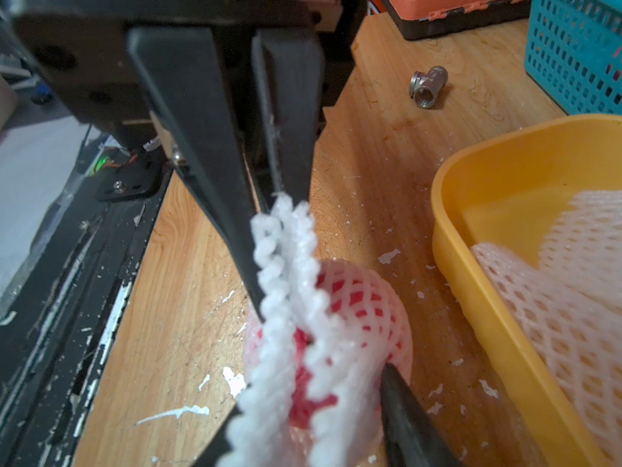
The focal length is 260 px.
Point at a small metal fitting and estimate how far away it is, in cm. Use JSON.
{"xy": [427, 83], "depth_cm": 30.7}
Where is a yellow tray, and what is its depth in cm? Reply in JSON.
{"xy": [505, 186], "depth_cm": 21.4}
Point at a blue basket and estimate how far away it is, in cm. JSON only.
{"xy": [617, 57], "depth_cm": 20.6}
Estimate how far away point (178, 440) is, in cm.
16.9
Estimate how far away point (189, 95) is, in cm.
7.1
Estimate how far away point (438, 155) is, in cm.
27.6
